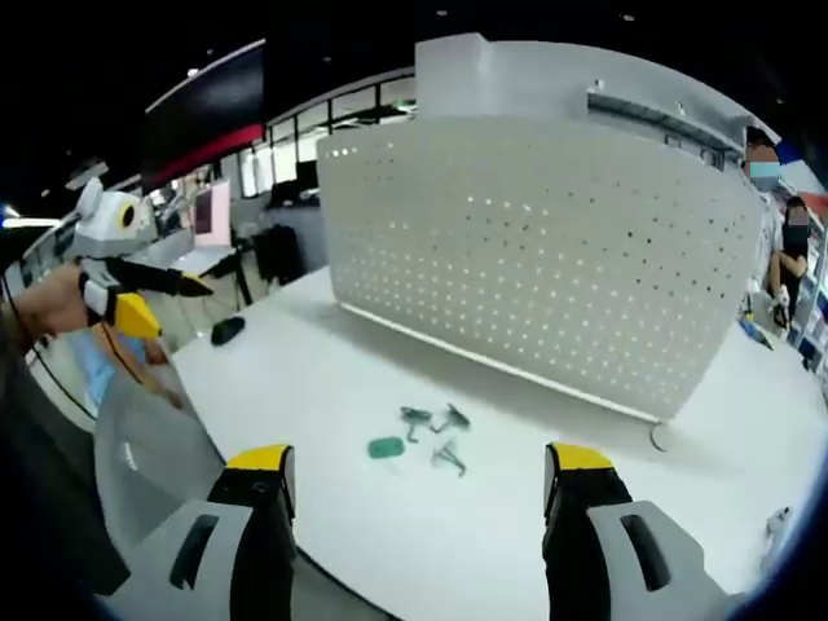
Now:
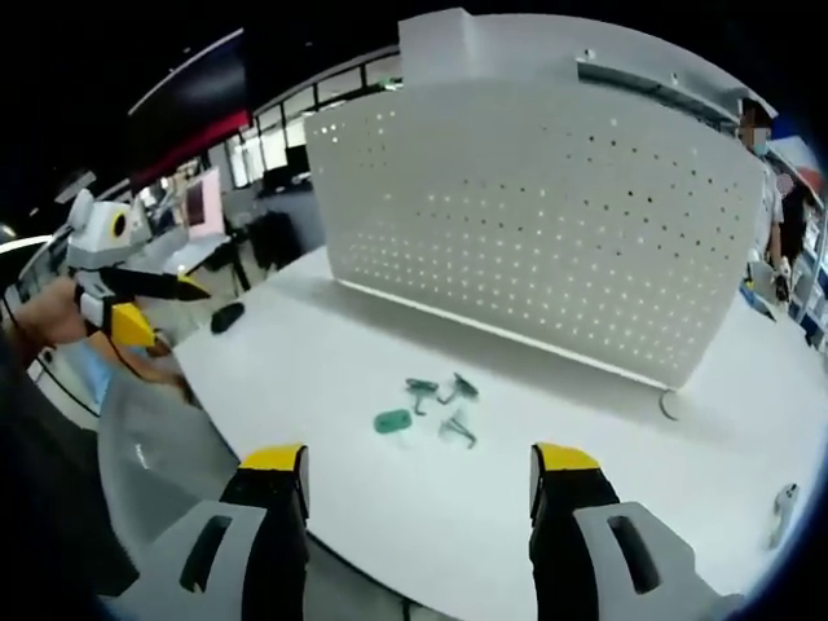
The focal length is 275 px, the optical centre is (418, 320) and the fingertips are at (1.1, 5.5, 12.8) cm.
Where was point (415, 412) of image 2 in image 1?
[408, 440]
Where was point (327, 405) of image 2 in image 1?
[323, 427]
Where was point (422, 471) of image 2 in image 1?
[412, 497]
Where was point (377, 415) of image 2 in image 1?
[370, 441]
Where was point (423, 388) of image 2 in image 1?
[417, 417]
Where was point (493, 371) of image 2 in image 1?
[486, 403]
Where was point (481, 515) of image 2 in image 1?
[469, 540]
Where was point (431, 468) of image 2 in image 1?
[421, 495]
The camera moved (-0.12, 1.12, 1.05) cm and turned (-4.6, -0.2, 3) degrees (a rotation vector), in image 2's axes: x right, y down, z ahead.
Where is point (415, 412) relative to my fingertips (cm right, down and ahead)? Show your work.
In image 1: (408, 440)
Lens distortion: small
Corrected for the turn = (408, 440) rotated by (4.6, 0.2, -3) degrees = (415, 415)
Parallax in y = 415 - 412 = 3 px, too small to triangulate
Depth: about 32.7 cm
Right of the camera: about -0.4 cm
Down from the camera: about 11.4 cm
Offset = (right, down, depth) - fingertips = (-0.4, 11.4, 32.7) - (1.1, 5.5, 12.8) = (-1.5, 5.9, 19.9) cm
Would the fingertips close on that exact spot? no
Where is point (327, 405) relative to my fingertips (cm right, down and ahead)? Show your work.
In image 1: (323, 427)
Lens distortion: small
Corrected for the turn = (323, 427) rotated by (4.6, 0.2, -3) degrees = (332, 407)
Parallax in x = 332 - 327 = 5 px, too small to triangulate
Depth: about 34.1 cm
Right of the camera: about -12.2 cm
Down from the camera: about 11.4 cm
Offset = (right, down, depth) - fingertips = (-12.2, 11.4, 34.1) - (1.1, 5.5, 12.8) = (-13.3, 5.9, 21.3) cm
Would the fingertips close on that exact spot? no
